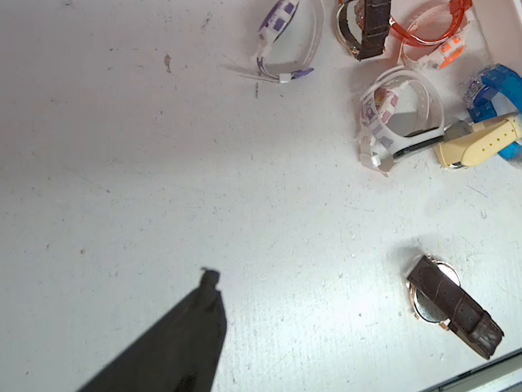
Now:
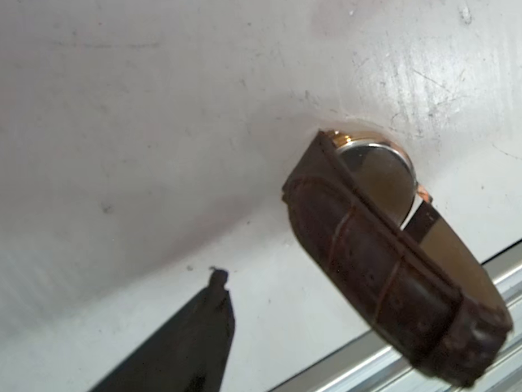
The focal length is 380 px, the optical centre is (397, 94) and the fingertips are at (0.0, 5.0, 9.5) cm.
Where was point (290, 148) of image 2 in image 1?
[408, 262]
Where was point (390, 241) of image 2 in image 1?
[459, 291]
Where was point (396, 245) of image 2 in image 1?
[461, 293]
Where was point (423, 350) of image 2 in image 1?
[468, 331]
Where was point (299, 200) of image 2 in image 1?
[421, 275]
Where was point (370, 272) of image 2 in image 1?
[450, 301]
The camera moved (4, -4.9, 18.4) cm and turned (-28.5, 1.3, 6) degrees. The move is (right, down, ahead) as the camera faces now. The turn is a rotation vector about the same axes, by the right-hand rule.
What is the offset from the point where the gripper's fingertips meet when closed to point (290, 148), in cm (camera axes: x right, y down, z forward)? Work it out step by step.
Same point in image 1: (408, 262)
Lens distortion: small
With the camera's turn undone = (408, 262) rotated by (28.5, -1.3, -6) degrees = (405, 62)
Disparity in x = 405 − 290 = 115 px
Pixels from centre = 405 − 397 = 8 px
Depth = (focal length × move right − pixels from centre × move ahead) ÷ disparity = (380 × 4 − 8 × 18.4) ÷ 115 = (1520 − 147.2) ÷ 115 = 1372.8 ÷ 115 = 11.9 cm
Right of the camera = (x − centre x) × depth ÷ focal length = (290 − 397) × 11.9 ÷ 380 = -3.4 cm
Down from the camera = (y − centre y) × depth ÷ focal length = (148 − 94) × 11.9 ÷ 380 = 1.7 cm
Offset = (right, down, depth) − fingertips = (-3.4, 1.7, 11.9) − (0.0, 5.0, 9.5) = (-3.4, -3.3, 2.4) cm
Between the fingers? no
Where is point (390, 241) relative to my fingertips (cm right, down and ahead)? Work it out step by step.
Same point in image 1: (459, 291)
Lens distortion: small, but non-square pixels can throw off triangulation
Depth ≈ 8.9 cm
Right of the camera ≈ -0.2 cm
Down from the camera ≈ 3.2 cm
Offset = (right, down, depth) − fingertips = (-0.2, 3.2, 8.9) − (0.0, 5.0, 9.5) = (-0.2, -1.8, -0.6) cm
Between the fingers? no
